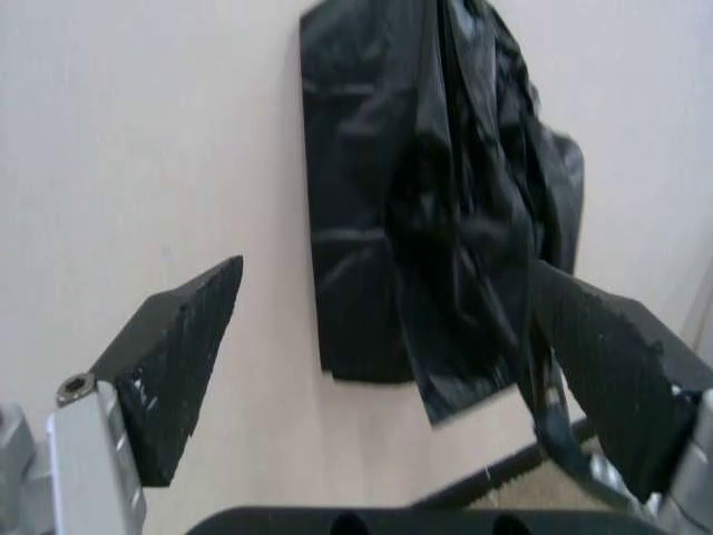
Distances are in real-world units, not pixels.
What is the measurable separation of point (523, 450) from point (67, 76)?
884 mm

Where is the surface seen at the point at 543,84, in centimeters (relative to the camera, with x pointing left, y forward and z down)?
(-27.4, 52.5, -20.6)

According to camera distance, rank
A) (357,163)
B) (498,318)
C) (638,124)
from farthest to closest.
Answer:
(638,124)
(357,163)
(498,318)

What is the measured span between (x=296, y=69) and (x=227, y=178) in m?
0.119

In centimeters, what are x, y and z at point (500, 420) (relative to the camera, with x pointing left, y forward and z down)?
(-28.9, 71.7, 22.4)

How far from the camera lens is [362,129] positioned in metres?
0.389

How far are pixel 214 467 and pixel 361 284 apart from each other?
0.292 metres

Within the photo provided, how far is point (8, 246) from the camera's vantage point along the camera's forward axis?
0.341 metres

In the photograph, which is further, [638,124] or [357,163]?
[638,124]

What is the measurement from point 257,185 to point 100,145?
0.154 meters

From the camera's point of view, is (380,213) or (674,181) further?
(674,181)

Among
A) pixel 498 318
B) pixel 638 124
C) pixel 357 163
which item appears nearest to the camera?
pixel 498 318

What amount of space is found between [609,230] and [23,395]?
90.6 cm

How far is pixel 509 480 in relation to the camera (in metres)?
0.778

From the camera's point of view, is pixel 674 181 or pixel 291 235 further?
pixel 674 181

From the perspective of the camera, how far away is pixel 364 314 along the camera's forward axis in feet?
1.409

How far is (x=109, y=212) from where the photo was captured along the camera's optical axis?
0.365 metres

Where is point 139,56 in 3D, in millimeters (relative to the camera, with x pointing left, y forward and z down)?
(207, 337, -154)

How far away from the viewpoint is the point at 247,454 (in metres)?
0.511

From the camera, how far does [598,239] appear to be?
674mm

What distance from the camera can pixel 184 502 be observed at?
493 mm

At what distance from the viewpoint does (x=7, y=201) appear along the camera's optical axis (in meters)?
0.331

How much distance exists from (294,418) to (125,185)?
0.315m
